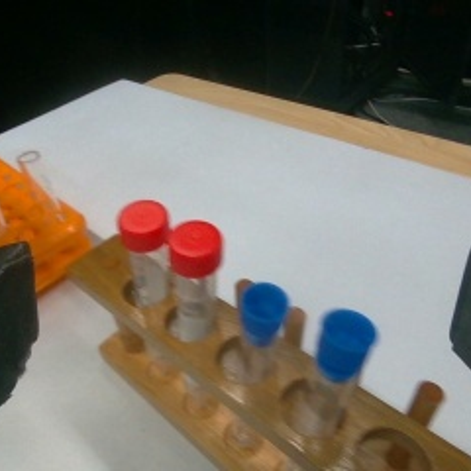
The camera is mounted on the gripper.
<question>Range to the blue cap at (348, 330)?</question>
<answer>Approx. 5.1 in.</answer>
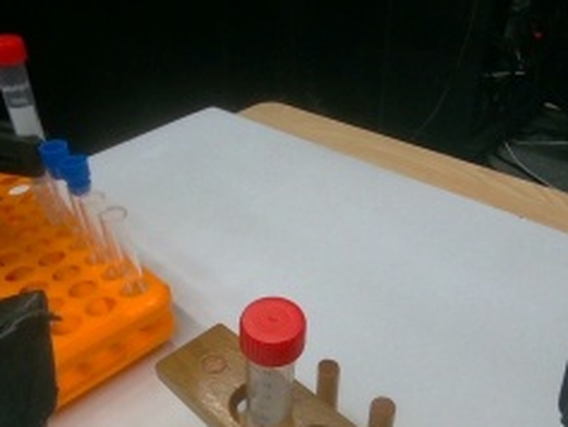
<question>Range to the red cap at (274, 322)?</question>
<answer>Approx. 6.3 in.</answer>
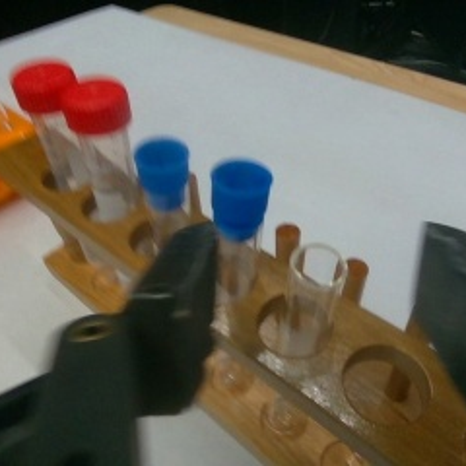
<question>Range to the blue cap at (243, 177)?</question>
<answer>Approx. 4.6 in.</answer>
